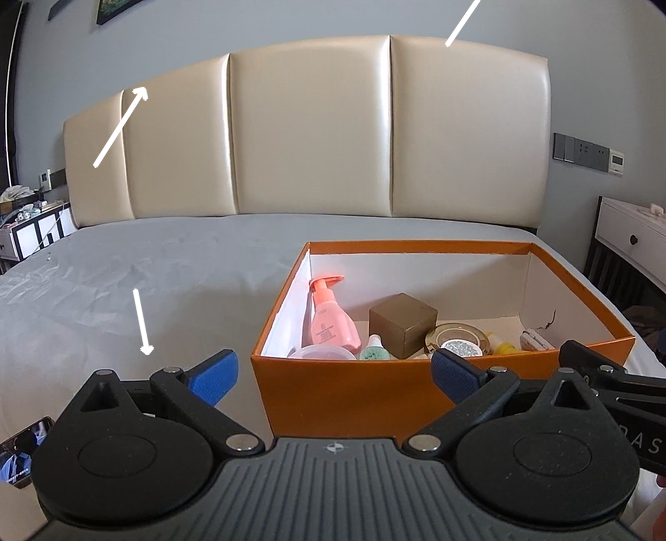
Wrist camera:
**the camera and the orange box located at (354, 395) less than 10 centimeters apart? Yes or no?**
No.

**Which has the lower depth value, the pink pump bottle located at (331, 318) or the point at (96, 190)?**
pink pump bottle located at (331, 318)

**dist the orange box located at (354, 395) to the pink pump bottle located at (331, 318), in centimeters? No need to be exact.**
15

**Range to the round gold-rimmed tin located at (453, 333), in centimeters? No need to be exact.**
33

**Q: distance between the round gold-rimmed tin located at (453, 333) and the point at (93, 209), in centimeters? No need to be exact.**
138

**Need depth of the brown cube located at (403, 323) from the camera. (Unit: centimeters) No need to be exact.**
33

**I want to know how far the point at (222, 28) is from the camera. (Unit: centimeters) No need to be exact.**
71

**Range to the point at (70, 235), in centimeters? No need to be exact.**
96

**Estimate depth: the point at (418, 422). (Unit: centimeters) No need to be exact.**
19

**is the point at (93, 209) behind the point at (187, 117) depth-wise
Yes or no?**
Yes.

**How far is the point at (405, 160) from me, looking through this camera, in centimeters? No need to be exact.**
77

